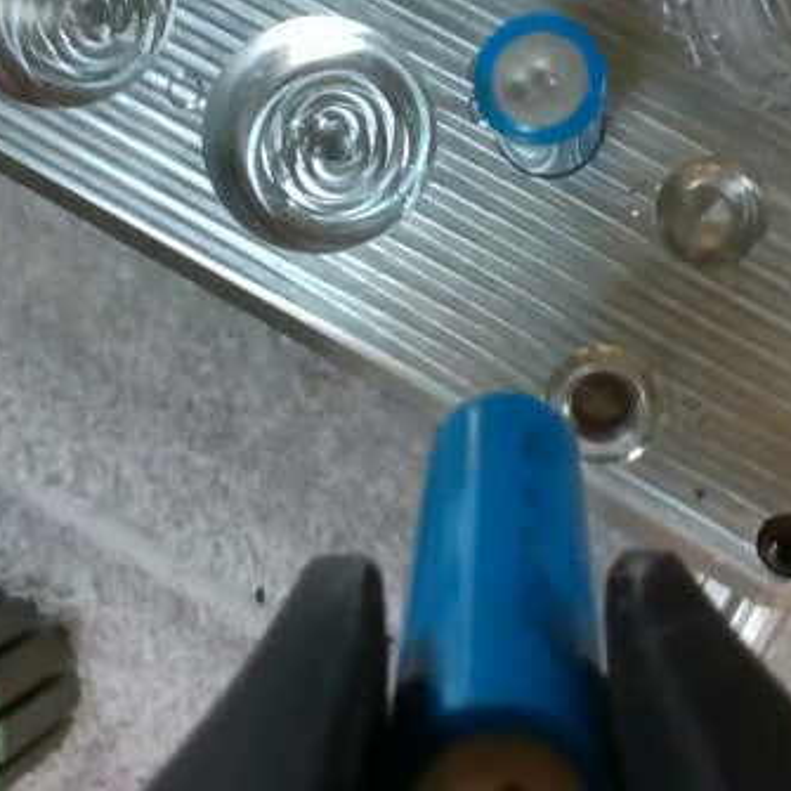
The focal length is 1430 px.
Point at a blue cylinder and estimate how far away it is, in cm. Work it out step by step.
Position in the image: (537, 72)
Endpoints: (475, 94), (605, 94)
Apparent span = 605 - 475 = 130 px
Physical span: about 1.8 cm
Depth = focal length * physical span / apparent span = 1430 * 1.8 / 130 = 19.8 cm
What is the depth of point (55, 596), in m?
0.307
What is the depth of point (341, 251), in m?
0.246
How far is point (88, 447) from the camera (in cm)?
30.8
